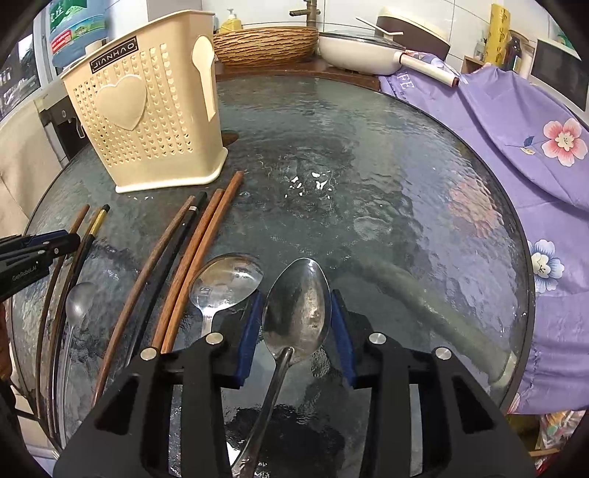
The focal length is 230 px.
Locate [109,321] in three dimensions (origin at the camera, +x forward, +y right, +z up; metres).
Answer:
(0.114, -0.133, -0.061)

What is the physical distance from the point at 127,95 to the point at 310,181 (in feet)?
0.59

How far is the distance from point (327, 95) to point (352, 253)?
36.1cm

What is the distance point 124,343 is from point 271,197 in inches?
6.36

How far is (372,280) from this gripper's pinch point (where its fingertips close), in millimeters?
52

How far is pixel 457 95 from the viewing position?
0.40 metres

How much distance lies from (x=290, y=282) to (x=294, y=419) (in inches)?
3.12

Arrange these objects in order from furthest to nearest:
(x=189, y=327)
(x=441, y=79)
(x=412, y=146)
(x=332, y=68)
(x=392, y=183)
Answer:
(x=332, y=68) → (x=441, y=79) → (x=412, y=146) → (x=392, y=183) → (x=189, y=327)

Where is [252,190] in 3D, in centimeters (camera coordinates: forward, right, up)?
(19.2, -3.7, 4.1)

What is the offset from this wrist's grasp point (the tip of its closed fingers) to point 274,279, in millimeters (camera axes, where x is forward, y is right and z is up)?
(12, -14, 10)

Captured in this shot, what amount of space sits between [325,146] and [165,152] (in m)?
0.17

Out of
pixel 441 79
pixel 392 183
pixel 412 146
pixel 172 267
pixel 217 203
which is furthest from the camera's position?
pixel 441 79

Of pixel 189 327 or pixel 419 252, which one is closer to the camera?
pixel 189 327

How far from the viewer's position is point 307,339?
0.11 m

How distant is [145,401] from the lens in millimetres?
40

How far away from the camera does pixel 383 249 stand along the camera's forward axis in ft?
0.51

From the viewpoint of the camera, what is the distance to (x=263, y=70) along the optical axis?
52.9cm

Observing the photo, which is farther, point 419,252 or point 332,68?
point 332,68

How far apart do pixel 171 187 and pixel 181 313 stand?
13.4cm

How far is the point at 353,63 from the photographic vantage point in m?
0.50

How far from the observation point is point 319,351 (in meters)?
0.11

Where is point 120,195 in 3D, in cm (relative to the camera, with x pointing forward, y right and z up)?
(19.5, -19.5, 4.6)

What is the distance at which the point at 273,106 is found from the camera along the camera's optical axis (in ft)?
1.06

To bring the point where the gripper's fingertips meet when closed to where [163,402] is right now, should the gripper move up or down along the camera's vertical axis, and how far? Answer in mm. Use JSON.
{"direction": "down", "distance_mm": 17}

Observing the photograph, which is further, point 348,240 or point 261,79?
point 261,79

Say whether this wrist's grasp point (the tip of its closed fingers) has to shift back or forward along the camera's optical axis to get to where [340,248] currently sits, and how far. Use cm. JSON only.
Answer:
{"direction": "forward", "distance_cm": 2.6}

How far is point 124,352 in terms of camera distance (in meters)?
0.10
